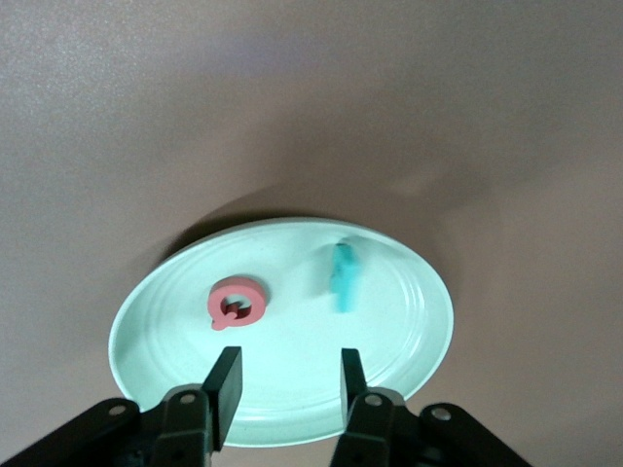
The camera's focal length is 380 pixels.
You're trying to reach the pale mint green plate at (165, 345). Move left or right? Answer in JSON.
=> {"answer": "left"}
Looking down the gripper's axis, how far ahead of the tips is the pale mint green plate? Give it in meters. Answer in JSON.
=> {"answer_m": 0.068}
